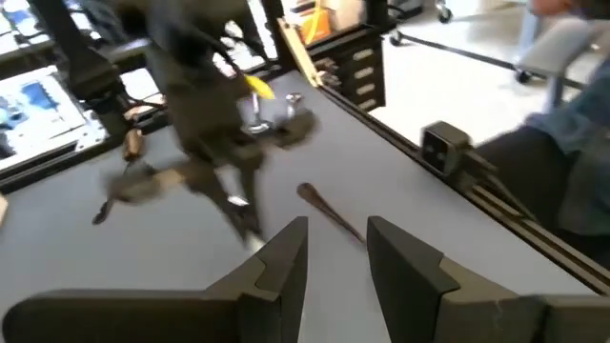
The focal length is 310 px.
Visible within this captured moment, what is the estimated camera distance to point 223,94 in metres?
0.226

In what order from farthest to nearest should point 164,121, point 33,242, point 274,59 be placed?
1. point 274,59
2. point 164,121
3. point 33,242

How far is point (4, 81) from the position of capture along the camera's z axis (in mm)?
887

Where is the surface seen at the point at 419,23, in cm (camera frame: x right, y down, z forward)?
(106.4, -143.9, 291.4)

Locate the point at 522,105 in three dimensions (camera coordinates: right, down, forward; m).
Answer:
(1.192, -0.384, 1.694)

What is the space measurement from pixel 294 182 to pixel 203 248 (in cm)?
13.5

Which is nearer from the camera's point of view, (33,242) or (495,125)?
(33,242)

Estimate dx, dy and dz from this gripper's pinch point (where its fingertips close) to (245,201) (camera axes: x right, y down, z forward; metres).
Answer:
(-0.064, 0.004, 0.158)

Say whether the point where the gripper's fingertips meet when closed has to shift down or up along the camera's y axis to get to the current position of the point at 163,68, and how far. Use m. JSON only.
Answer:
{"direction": "up", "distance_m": 0.103}

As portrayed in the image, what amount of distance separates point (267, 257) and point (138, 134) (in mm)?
581

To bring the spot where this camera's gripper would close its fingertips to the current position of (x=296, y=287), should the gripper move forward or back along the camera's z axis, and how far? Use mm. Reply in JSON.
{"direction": "back", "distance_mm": 35}

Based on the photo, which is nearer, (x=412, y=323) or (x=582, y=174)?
(x=412, y=323)

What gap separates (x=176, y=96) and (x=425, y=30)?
3.057 m

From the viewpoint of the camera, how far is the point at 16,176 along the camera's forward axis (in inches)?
21.62

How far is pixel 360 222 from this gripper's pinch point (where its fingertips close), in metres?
0.227

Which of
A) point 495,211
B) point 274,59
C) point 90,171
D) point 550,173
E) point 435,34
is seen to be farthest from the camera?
point 435,34

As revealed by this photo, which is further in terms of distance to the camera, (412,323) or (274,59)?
(274,59)

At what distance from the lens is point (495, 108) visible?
1.726m

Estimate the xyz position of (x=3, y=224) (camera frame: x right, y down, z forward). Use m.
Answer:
(-0.470, 0.077, 0.472)

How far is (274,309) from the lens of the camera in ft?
0.175

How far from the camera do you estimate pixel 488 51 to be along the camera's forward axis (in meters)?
2.210

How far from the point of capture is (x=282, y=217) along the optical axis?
0.359 metres

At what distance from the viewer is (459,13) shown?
9.353 ft

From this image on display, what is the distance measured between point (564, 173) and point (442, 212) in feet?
0.476

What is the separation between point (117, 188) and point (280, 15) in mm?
486

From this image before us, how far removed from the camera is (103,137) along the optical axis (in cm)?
58.2

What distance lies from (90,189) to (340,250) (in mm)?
429
